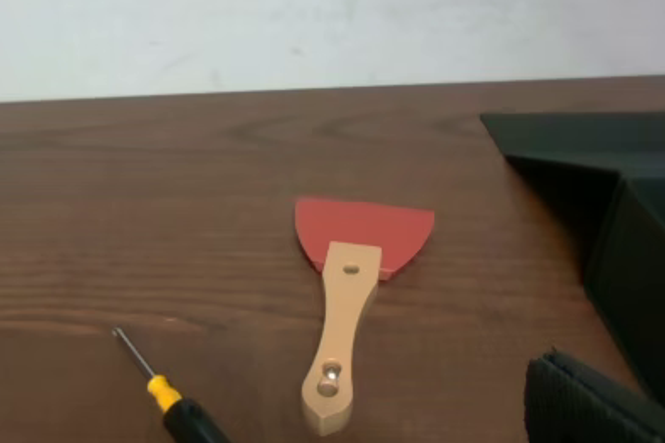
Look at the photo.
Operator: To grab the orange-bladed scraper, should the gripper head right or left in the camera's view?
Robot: right
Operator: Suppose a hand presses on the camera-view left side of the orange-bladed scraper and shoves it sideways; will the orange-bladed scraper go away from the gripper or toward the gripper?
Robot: away from the gripper
